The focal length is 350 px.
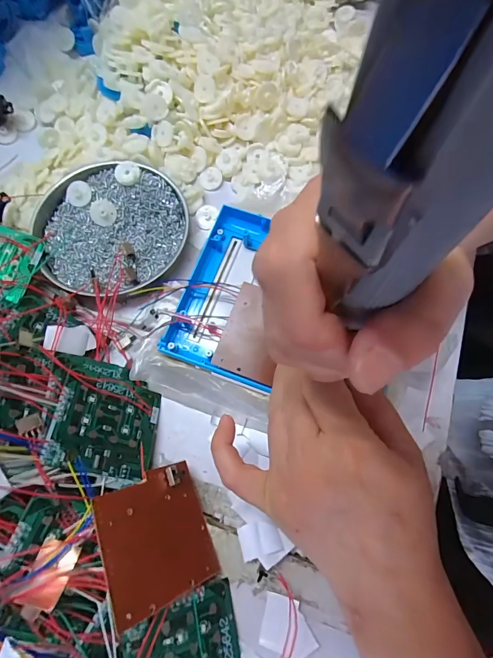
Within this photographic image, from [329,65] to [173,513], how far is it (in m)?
0.463

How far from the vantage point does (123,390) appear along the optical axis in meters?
0.269

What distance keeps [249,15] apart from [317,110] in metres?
0.133

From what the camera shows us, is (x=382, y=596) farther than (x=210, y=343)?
No

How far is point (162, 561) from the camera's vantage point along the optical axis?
0.214 m

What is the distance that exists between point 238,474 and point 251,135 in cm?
31.6

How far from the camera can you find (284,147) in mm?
354

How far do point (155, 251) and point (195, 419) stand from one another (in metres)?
0.155

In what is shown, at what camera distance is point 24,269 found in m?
0.291

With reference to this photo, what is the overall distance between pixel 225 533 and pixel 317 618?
0.077m

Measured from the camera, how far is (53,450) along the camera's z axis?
222 mm

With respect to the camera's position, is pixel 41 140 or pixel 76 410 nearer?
pixel 76 410

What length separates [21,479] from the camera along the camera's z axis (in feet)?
0.678

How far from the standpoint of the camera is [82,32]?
1.286 feet

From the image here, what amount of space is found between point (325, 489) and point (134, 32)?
44.4 cm

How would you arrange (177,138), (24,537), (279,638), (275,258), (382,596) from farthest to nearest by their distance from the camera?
(177,138) → (279,638) → (24,537) → (382,596) → (275,258)

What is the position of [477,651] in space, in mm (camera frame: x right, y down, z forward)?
(110, 153, 168)

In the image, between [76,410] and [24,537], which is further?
[76,410]

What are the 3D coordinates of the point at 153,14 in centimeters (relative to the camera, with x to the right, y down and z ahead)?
(-9.3, -31.5, 35.4)

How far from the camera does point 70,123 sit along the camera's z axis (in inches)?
14.42

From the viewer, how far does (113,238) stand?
330 millimetres

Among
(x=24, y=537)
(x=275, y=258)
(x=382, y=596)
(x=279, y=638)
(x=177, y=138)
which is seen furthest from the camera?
(x=177, y=138)

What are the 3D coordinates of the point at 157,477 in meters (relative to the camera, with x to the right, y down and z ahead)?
(-0.060, 0.100, 0.239)
